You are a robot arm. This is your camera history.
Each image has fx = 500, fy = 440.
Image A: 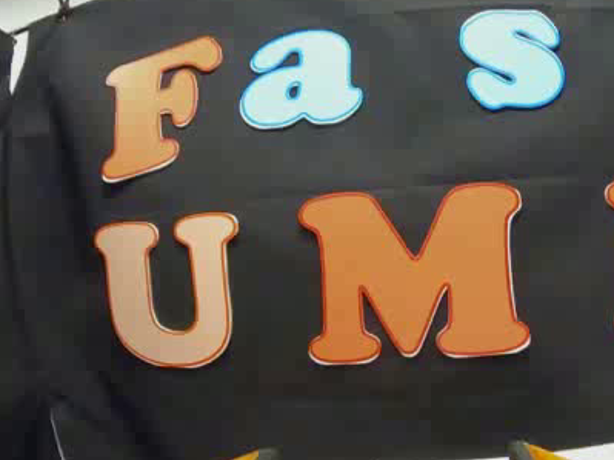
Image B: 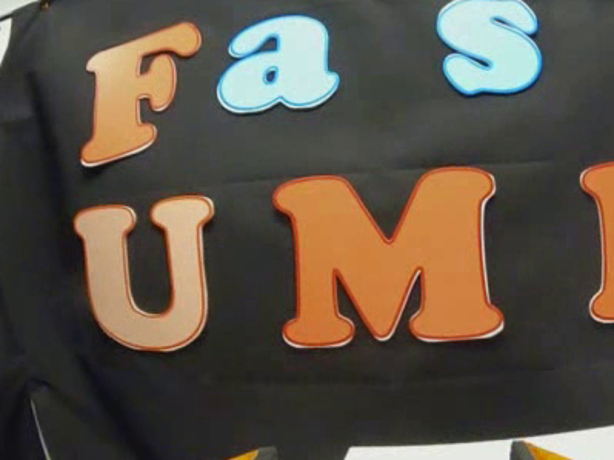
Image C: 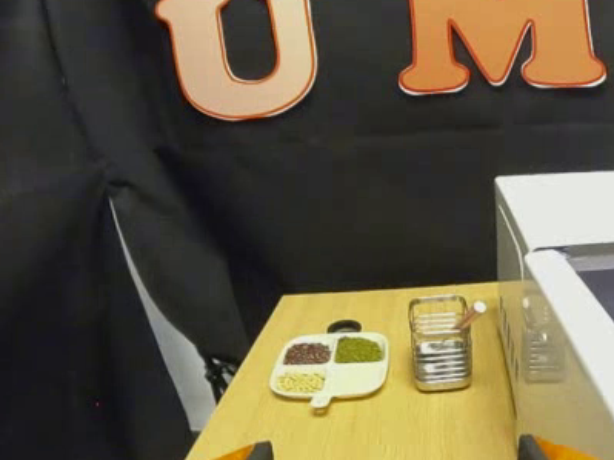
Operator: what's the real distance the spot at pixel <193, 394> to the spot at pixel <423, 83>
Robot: Somewhere around 946 millimeters.
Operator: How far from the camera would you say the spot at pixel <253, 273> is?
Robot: Roughly 1020 millimeters.
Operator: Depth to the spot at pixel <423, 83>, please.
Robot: Maybe 768 millimeters.
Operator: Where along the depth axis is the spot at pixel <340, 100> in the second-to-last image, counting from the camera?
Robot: Close to 824 millimeters.
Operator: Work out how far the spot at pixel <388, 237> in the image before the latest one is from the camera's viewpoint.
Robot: 771 millimeters from the camera.
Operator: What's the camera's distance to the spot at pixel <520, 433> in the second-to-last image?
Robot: Its depth is about 698 millimeters.
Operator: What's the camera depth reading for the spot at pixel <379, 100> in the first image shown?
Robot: 816 millimeters.
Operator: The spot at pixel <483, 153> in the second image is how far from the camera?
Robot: The depth is 755 millimeters.
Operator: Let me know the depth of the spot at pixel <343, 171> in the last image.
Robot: I'd estimate 860 millimeters.
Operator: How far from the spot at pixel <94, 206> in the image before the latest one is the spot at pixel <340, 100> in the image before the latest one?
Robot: Roughly 506 millimeters.
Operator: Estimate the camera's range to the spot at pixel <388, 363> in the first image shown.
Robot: I'd estimate 747 millimeters.
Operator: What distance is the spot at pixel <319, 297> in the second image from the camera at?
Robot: I'd estimate 780 millimeters.
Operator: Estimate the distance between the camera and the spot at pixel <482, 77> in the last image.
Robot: The spot at pixel <482, 77> in the last image sits about 745 millimeters away.
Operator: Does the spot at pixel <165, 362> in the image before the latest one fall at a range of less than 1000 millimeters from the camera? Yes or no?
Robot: yes
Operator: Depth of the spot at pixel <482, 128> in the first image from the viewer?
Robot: I'd say 760 millimeters.
